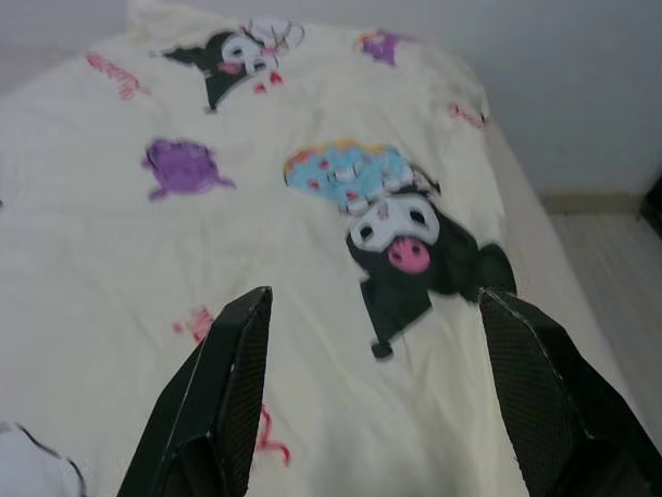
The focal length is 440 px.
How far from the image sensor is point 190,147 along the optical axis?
0.551m

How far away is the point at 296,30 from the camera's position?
2.532 ft

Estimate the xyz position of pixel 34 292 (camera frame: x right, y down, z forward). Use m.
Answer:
(-0.252, 0.037, 0.379)

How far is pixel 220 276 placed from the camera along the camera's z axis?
0.408m

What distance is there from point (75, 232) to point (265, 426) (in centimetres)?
27.7

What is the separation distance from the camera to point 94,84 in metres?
0.624

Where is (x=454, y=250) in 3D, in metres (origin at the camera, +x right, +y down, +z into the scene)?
(0.124, 0.003, 0.441)

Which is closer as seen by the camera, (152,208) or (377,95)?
(152,208)

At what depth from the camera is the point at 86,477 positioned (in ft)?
0.925

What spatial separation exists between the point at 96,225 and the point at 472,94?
0.565m

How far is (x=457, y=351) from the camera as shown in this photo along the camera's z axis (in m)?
0.362

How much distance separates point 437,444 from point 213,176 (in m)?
0.368

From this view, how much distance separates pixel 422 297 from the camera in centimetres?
39.6

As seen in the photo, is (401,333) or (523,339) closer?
(523,339)

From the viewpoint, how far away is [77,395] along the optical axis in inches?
12.50

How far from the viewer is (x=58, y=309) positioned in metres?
0.368

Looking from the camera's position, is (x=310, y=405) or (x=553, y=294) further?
(x=553, y=294)

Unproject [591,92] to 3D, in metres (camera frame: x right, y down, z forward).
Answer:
(0.533, -0.318, 0.895)

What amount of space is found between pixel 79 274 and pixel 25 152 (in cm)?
21.4

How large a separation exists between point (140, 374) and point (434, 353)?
0.228 metres

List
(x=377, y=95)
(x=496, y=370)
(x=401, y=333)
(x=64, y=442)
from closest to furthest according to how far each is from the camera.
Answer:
(x=496, y=370) → (x=64, y=442) → (x=401, y=333) → (x=377, y=95)

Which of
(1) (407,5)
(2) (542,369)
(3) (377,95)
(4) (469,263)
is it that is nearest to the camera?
(2) (542,369)

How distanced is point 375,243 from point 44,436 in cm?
30.5
